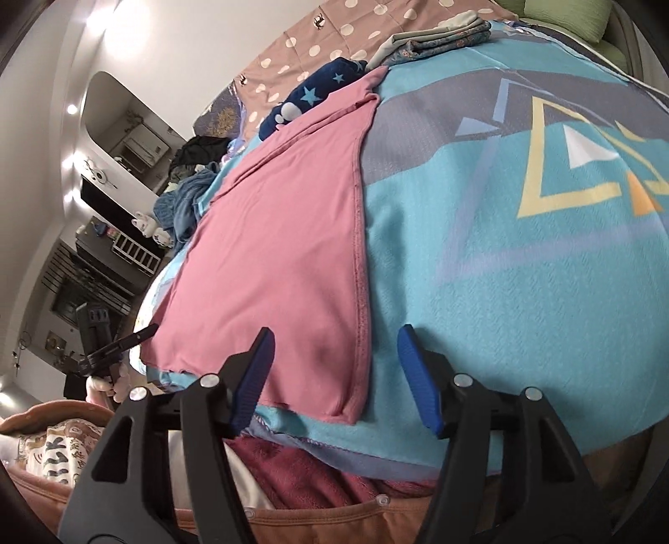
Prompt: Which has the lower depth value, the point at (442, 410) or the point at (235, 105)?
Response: The point at (442, 410).

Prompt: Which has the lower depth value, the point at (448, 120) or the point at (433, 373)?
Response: The point at (433, 373).

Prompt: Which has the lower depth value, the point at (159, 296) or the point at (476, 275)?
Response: The point at (476, 275).

